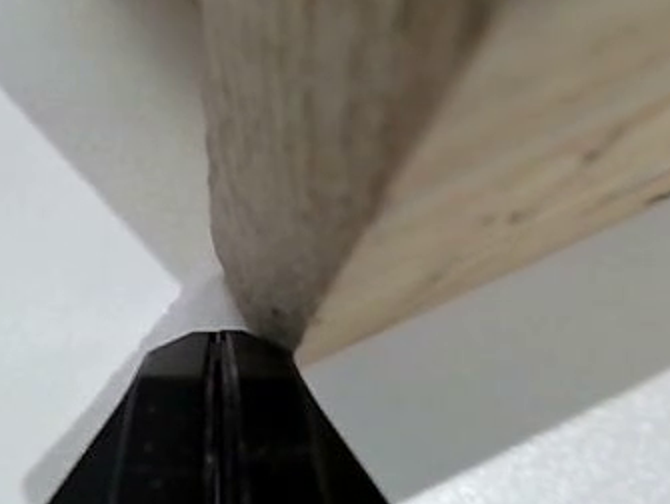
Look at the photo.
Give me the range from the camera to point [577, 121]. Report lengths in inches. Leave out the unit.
2.7
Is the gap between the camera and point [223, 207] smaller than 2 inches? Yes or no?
No
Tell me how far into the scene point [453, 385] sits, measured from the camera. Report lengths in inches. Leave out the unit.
3.9
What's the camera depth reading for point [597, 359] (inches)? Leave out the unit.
4.1
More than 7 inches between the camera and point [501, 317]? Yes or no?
No
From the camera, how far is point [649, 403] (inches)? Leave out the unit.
4.0
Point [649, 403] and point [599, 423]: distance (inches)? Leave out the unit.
0.3
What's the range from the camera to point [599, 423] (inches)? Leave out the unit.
3.9
